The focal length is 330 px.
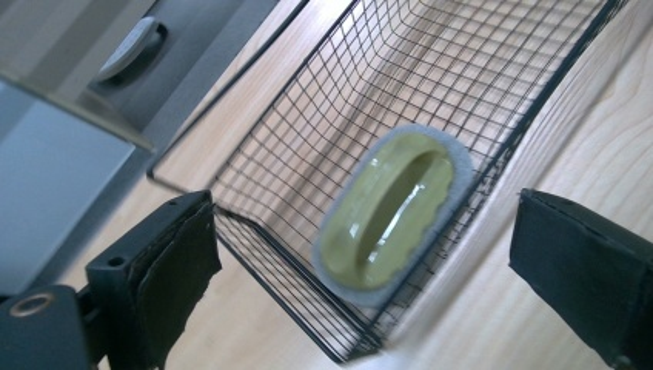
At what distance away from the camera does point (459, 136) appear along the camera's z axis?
0.253 metres

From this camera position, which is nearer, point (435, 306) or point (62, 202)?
point (435, 306)

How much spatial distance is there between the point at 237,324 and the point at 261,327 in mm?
23

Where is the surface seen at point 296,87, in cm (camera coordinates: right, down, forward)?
(-2.9, -9.8, 33.7)

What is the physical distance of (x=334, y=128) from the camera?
300 mm

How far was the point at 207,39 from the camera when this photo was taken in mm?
1472

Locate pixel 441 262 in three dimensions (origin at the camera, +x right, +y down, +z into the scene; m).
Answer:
(0.080, 0.054, 0.228)

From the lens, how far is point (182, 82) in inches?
56.09

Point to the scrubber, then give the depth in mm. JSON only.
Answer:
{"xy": [393, 211], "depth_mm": 213}

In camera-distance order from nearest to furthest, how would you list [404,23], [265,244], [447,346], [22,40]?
[447,346], [265,244], [404,23], [22,40]

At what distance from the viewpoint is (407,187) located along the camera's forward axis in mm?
213

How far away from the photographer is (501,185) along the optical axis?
229 mm

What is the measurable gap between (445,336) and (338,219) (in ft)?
0.332

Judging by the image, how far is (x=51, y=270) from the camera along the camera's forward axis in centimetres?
126.9

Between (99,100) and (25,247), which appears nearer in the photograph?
(25,247)

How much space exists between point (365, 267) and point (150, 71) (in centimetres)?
169.5

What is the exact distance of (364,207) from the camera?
20.9 centimetres

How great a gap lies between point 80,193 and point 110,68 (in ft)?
1.947
